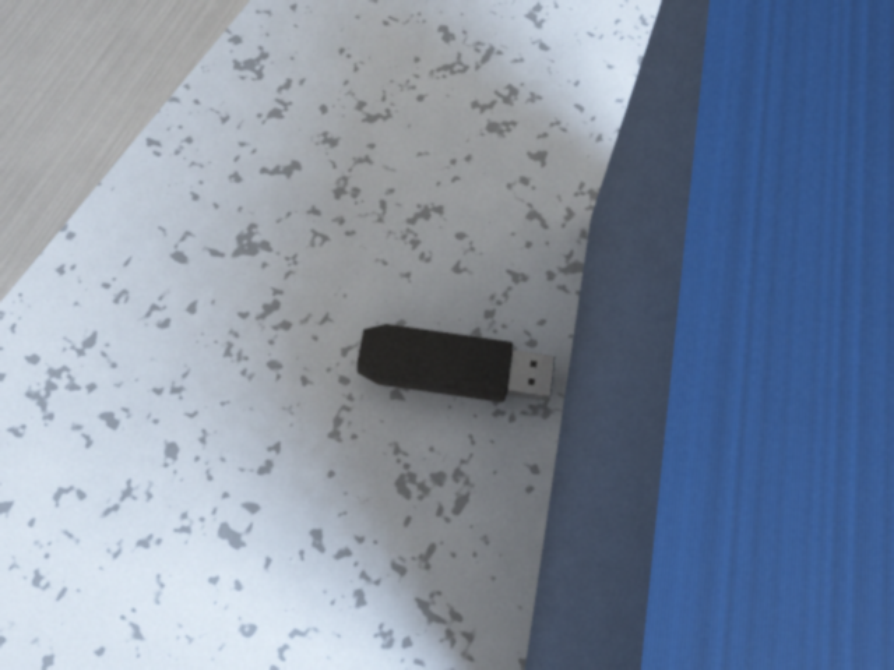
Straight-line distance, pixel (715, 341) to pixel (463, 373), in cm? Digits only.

14.7

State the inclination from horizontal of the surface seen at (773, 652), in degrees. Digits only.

0

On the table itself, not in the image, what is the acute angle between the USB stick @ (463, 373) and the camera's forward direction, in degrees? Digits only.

86

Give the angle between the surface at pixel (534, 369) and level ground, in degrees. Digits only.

0

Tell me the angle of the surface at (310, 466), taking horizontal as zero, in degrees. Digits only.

0

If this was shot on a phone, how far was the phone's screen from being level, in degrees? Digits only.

23

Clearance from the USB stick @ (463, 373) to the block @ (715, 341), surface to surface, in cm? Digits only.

0.4

